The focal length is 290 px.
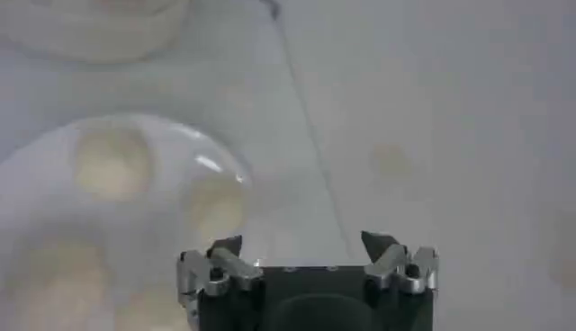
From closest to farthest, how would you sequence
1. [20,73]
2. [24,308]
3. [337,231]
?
[24,308] → [20,73] → [337,231]

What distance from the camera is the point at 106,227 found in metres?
0.33

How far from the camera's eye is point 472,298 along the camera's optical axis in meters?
0.37

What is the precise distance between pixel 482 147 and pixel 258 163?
1.010 ft

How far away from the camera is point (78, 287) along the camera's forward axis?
0.31 meters

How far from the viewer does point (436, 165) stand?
14.90 inches

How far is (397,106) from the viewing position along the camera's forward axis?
41.2cm

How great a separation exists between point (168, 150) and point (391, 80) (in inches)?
12.67

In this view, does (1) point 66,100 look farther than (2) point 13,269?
Yes

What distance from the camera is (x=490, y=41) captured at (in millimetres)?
313

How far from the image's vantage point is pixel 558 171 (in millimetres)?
283

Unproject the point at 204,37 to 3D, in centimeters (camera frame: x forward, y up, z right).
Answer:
(49.1, 22.3, -14.4)

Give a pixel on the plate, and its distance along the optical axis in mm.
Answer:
[27, 180], 297 mm

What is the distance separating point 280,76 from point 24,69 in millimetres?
369

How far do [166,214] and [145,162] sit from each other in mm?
72

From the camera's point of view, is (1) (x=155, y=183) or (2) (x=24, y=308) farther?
(1) (x=155, y=183)

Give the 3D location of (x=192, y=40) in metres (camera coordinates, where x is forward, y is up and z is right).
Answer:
(0.475, 0.210, -0.160)

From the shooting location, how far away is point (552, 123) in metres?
0.28
